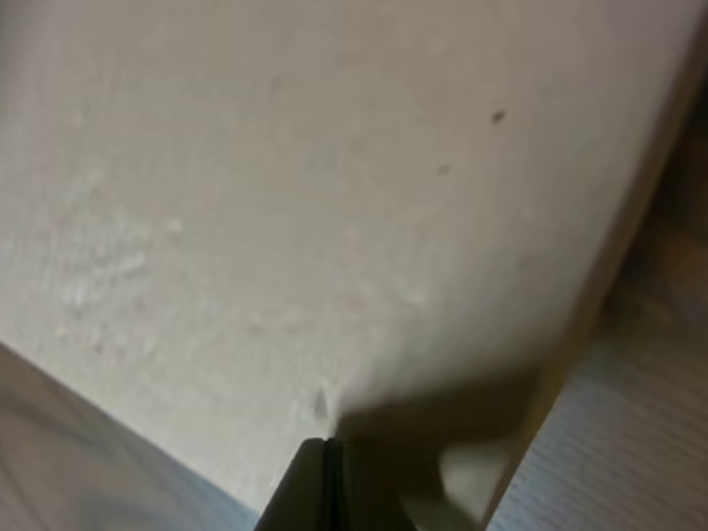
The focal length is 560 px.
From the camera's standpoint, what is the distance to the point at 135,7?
108mm

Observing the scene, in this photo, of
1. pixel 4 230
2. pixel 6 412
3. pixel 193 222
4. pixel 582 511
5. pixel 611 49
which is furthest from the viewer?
pixel 6 412

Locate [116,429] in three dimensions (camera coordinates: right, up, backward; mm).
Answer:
(-114, -79, -263)

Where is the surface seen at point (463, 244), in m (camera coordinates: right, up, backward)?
(0.018, 0.003, -0.092)

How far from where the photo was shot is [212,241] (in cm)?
10.6

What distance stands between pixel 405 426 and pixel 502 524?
0.12m

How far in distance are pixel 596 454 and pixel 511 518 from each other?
3.7 cm

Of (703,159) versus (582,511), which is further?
(582,511)

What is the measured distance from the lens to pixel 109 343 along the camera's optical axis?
11.7 cm

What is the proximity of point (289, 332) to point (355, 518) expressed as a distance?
4.0 centimetres

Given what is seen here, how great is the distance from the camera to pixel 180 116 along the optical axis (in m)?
0.11

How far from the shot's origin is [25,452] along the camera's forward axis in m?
0.29

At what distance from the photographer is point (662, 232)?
0.16m

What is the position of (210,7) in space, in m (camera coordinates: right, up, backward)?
(-0.027, 0.048, -0.103)

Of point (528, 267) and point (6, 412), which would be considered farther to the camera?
point (6, 412)

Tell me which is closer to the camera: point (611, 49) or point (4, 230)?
point (611, 49)

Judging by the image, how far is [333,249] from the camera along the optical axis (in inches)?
3.84

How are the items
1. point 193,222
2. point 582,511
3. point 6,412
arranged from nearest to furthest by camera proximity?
point 193,222 < point 582,511 < point 6,412

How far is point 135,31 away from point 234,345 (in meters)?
0.06

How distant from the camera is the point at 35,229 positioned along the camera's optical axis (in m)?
0.12

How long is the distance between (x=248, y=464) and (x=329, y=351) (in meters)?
0.03

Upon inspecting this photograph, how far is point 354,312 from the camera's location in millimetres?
97
